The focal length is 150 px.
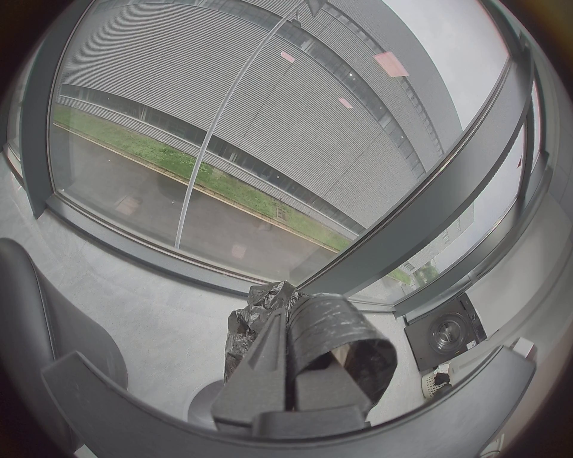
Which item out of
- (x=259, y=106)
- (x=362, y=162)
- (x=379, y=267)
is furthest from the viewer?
(x=379, y=267)

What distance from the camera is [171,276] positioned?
0.53m

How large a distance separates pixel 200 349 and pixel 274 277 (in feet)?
1.51

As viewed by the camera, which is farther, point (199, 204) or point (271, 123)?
point (199, 204)

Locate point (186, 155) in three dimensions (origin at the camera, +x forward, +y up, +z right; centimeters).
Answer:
(35.3, 20.5, -27.4)

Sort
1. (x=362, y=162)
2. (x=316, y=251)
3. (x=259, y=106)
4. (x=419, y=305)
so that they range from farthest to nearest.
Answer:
(x=419, y=305) → (x=316, y=251) → (x=362, y=162) → (x=259, y=106)

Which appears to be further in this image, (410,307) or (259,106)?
(410,307)

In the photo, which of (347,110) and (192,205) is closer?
(347,110)

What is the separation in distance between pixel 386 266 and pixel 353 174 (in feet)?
1.12

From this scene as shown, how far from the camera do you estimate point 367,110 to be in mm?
332

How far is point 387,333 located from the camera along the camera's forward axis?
1.17 metres

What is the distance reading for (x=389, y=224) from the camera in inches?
21.03

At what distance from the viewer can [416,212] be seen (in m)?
0.45

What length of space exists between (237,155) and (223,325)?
62.0cm

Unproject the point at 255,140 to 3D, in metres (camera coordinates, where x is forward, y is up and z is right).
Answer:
(0.366, 0.237, -0.084)

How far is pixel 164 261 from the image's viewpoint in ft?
1.68

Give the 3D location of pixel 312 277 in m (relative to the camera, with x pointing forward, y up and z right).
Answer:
(0.766, -0.239, 0.133)

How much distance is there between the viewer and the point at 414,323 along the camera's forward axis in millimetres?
1338

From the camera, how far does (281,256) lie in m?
0.65

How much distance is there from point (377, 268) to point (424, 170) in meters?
0.41

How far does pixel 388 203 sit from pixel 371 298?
1.03 meters

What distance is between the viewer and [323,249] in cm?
64.7

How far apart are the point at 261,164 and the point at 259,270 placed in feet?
1.60
